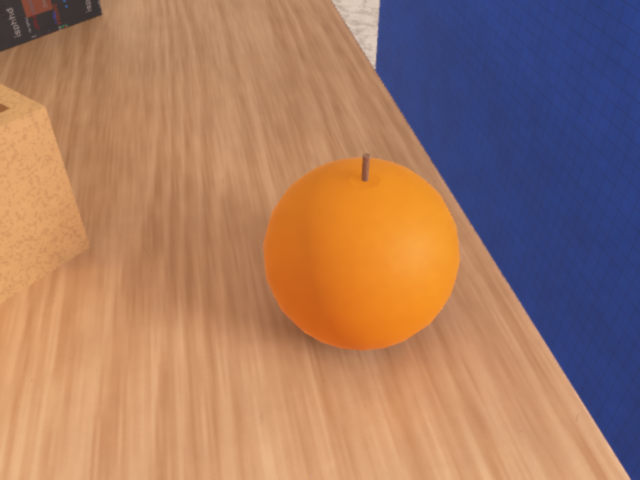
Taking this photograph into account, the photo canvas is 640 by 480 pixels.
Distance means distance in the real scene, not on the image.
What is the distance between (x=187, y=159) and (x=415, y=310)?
190mm

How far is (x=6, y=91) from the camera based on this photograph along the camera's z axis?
0.846ft

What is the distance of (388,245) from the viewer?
20.6cm

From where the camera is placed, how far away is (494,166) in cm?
80.9

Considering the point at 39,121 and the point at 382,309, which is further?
the point at 39,121

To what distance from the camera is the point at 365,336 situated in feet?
0.716

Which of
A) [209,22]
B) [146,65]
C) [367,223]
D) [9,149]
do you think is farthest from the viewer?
[209,22]

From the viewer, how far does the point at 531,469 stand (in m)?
0.211

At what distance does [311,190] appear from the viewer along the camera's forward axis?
0.221 metres

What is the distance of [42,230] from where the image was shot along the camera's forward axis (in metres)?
0.271

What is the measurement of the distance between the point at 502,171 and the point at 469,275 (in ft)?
1.776

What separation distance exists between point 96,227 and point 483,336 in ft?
0.628

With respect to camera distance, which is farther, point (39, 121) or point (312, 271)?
point (39, 121)

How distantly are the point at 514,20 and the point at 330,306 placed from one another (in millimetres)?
608

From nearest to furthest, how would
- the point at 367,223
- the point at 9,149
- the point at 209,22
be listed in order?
1. the point at 367,223
2. the point at 9,149
3. the point at 209,22

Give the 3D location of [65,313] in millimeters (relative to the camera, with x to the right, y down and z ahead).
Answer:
(-109, 31, 265)

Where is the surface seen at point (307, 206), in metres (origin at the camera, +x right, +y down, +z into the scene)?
(-0.004, -0.012, 0.217)

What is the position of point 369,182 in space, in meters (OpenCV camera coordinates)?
(0.017, -0.020, 0.219)

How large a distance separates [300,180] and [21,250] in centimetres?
12.8

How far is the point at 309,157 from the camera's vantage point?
1.169 feet

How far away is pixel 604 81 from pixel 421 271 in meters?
0.449

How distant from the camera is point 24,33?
471mm

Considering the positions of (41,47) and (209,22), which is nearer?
(41,47)
